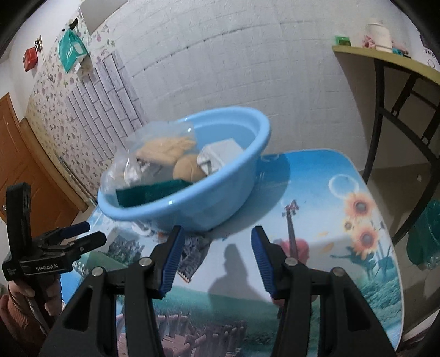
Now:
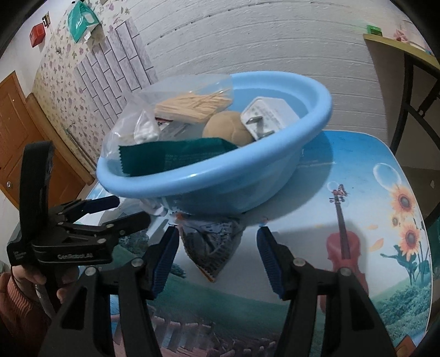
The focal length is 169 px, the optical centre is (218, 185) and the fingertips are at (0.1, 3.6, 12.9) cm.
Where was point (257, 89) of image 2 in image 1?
[219, 125]
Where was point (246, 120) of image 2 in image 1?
[200, 163]
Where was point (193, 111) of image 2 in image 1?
[165, 156]
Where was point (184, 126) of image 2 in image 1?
[160, 167]
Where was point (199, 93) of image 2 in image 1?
[170, 138]
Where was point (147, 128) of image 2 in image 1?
[133, 172]
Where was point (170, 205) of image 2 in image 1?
[154, 227]
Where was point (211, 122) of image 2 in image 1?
[177, 165]
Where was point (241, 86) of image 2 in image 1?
[207, 123]
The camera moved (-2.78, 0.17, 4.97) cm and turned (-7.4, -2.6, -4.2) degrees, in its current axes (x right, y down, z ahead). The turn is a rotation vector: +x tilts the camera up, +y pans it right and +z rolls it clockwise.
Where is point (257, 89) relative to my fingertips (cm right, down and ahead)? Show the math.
In image 1: (219, 125)
Lens distortion: too large to triangulate
Estimated depth: about 21.8 cm
Right of the camera: about 5.9 cm
Down from the camera: about -14.2 cm
From the fingertips = (right, down, depth) - fingertips = (5.9, -14.2, 21.8) - (0.1, 3.6, 12.9) = (5.8, -17.8, 8.9) cm
If I closed now, would that point be between the fingertips? no
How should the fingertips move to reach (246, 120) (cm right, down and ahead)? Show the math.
In image 1: (200, 163)
Lens distortion: small
Corrected for the turn = (200, 163) rotated by (7.4, 2.6, 4.2) degrees = (210, 139)
Disparity in x = 210 - 246 = -36 px
Pixels from centre = 210 - 218 = -8 px
Depth = (focal length * move right - pixels from centre * move ahead) / disparity = (169 * (-2.78) - (-8) * 4.97) / (-36) = (-469.82 - (-39.76)) / (-36) = -430.06 / (-36) = 11.9 cm
Right of the camera: about 2.1 cm
Down from the camera: about -4.8 cm
From the fingertips = (right, down, depth) - fingertips = (2.1, -4.8, 11.9) - (0.1, 3.6, 12.9) = (2.0, -8.4, -1.0) cm
If I closed now, would that point be between the fingertips? no
